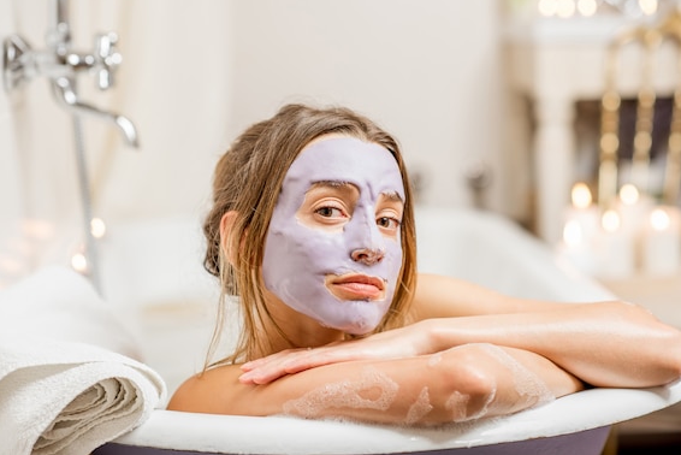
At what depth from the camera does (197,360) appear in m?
1.67

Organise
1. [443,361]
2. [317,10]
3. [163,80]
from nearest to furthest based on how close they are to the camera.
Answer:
[443,361], [163,80], [317,10]

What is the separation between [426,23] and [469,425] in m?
2.12

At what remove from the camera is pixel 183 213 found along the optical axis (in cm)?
260

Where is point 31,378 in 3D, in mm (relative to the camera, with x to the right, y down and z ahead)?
(-335, 164, 1141)

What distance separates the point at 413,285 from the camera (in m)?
1.26

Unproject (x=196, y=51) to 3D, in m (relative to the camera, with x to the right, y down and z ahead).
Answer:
(-0.35, -0.43, 2.54)

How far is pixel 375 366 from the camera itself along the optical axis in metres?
1.09

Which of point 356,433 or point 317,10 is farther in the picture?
point 317,10

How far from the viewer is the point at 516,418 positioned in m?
1.09

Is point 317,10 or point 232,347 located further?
point 317,10

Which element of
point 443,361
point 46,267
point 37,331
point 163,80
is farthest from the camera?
point 163,80

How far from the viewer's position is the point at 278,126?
1189 mm

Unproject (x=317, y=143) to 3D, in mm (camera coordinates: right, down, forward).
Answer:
(-26, -92, 1162)

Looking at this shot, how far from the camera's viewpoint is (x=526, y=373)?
3.60 ft

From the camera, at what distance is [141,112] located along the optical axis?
2439 mm

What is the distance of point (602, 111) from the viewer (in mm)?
3060

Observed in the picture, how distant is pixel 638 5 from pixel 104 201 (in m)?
1.56

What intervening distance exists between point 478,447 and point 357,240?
251mm

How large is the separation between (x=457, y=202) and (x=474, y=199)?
52 millimetres

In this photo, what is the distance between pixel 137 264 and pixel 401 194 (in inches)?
51.9

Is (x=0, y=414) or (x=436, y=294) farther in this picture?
(x=436, y=294)

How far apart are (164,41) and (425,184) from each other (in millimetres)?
961
